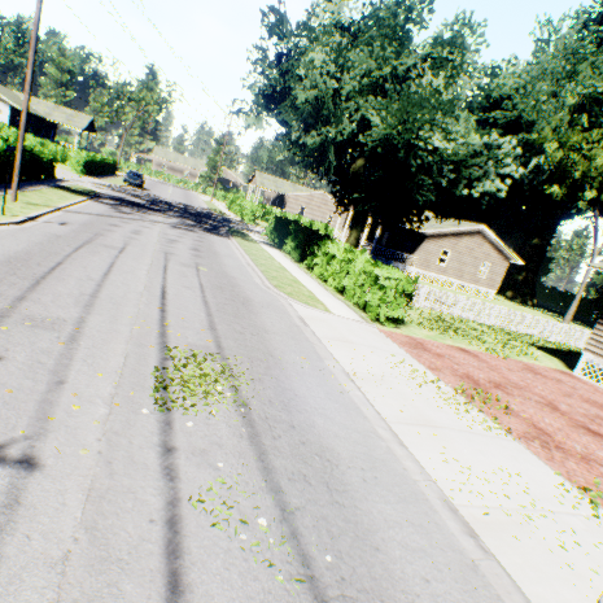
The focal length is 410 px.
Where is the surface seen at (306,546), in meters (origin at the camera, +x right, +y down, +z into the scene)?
(0.05, 2.54, 4.23)

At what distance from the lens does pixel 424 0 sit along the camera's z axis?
1920cm

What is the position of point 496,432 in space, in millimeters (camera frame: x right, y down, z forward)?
(4129, 2806, 8930)

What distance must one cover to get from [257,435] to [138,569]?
266cm

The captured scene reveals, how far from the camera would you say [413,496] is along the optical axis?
568 cm

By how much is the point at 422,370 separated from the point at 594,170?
38.5 metres

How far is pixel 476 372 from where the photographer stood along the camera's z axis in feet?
43.9

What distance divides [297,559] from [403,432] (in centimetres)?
394

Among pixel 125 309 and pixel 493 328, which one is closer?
pixel 125 309

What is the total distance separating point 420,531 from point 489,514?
1.42 m

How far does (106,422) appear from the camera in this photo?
16.9 ft

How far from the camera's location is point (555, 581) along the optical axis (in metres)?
4.90

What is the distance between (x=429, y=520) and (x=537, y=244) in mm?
58412

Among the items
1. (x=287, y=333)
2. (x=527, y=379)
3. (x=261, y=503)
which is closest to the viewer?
(x=261, y=503)

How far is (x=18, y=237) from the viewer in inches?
472

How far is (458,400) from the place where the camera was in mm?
9936

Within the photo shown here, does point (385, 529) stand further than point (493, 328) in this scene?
No

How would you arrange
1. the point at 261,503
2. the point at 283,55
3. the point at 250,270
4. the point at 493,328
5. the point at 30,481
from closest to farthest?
the point at 30,481
the point at 261,503
the point at 250,270
the point at 283,55
the point at 493,328

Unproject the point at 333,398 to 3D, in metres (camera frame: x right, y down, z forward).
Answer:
(0.61, 1.89, 7.98)

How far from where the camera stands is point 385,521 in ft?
16.4

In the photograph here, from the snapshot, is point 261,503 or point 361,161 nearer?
point 261,503

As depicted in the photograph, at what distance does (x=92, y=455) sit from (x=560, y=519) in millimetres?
6629

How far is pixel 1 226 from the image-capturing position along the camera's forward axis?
1267 centimetres
